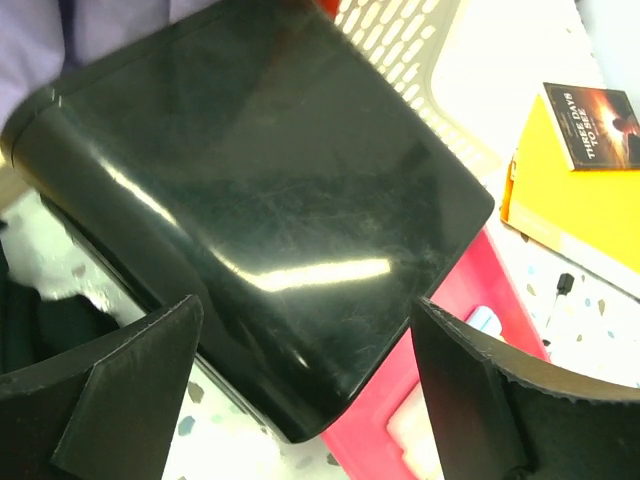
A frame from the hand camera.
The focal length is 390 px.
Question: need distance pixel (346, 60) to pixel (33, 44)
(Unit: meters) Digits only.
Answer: 0.212

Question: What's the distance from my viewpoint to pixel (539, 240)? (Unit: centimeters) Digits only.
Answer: 48.9

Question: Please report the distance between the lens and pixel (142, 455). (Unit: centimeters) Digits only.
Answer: 10.2

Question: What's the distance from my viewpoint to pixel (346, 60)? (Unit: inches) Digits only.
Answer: 8.9

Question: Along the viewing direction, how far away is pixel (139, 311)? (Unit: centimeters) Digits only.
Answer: 31.7

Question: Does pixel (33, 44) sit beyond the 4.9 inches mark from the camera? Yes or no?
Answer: yes

